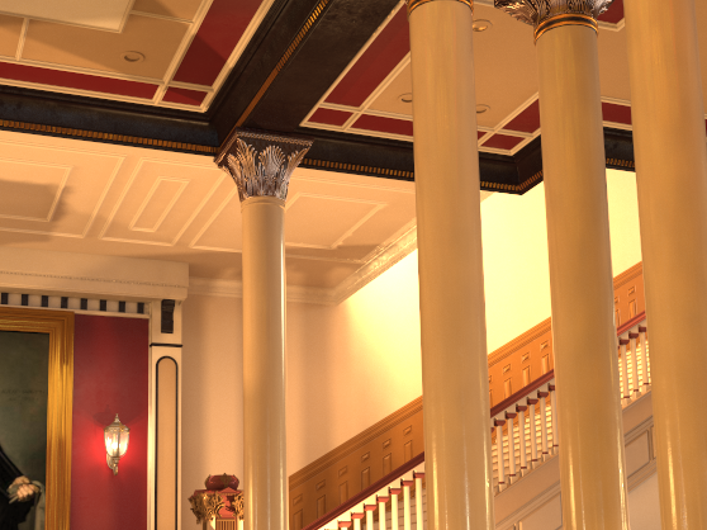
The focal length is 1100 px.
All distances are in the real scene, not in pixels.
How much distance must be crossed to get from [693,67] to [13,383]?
9231 mm

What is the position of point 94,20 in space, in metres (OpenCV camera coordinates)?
(-1.84, -1.68, 8.01)

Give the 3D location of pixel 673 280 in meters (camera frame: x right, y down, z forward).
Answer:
(1.54, 0.08, 5.33)

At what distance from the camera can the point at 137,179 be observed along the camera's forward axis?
11.0 m

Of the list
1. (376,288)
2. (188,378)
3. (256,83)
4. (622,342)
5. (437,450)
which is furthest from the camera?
(376,288)

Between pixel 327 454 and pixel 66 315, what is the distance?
12.3ft

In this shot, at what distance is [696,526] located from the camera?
495 centimetres

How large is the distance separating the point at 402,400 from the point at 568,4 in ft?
29.0

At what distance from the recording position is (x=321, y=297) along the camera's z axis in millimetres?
14754

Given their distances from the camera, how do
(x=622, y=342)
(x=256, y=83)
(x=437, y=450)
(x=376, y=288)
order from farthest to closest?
(x=376, y=288) → (x=622, y=342) → (x=256, y=83) → (x=437, y=450)

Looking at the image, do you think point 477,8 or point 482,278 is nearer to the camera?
point 482,278

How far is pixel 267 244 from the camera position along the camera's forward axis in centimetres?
896

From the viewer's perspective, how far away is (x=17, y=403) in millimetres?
12585

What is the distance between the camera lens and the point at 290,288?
14599 mm

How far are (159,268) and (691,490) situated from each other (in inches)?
365

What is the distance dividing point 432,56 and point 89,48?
3.27 m

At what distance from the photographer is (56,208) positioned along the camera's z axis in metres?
11.7

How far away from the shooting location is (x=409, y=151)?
33.4 ft

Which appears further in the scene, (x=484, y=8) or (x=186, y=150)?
(x=186, y=150)

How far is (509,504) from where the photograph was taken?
10.6m

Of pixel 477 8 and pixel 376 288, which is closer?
pixel 477 8

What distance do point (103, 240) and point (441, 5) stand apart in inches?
287

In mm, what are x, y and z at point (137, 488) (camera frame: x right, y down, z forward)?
(-2521, 2647, 12834)
